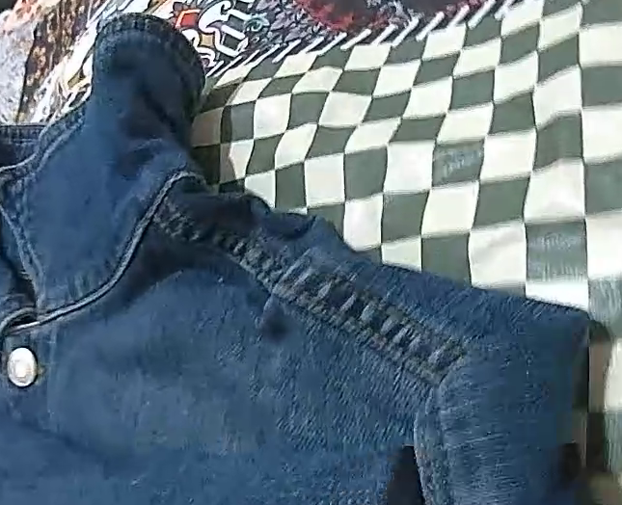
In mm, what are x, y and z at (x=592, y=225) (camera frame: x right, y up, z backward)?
(64, 7, -126)

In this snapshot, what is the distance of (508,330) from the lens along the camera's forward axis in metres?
0.122

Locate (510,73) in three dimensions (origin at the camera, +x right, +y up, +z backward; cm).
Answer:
(5.6, 5.4, -16.3)

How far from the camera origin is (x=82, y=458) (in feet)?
0.665

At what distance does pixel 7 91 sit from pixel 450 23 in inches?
21.25

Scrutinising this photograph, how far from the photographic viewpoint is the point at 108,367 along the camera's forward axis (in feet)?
0.680

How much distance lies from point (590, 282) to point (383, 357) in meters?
0.052

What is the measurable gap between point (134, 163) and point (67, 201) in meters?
0.057

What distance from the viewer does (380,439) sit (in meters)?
0.135

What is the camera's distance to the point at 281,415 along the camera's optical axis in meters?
0.154

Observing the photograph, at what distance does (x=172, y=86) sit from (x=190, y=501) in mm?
136

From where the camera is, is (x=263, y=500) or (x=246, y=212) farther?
(x=246, y=212)

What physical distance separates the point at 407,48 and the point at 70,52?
244 mm

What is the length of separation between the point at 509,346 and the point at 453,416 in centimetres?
2.0

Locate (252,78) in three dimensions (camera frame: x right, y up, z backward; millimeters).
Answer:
(-26, 70, -233)

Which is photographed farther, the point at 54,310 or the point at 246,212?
the point at 54,310

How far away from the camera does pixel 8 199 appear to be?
26.0 cm

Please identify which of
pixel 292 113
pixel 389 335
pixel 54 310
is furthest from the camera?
pixel 54 310

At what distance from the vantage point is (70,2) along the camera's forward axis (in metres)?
0.521

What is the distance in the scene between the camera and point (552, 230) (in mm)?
132

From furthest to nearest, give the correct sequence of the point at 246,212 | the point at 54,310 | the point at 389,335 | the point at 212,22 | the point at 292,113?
the point at 212,22
the point at 54,310
the point at 292,113
the point at 246,212
the point at 389,335

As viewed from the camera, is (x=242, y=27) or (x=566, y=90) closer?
(x=566, y=90)

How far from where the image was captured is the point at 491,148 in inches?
6.11
